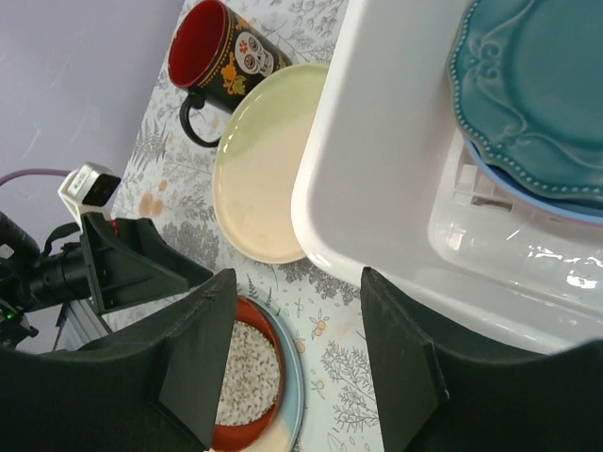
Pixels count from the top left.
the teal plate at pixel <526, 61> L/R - Right
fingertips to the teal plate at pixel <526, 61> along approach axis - 6 inches
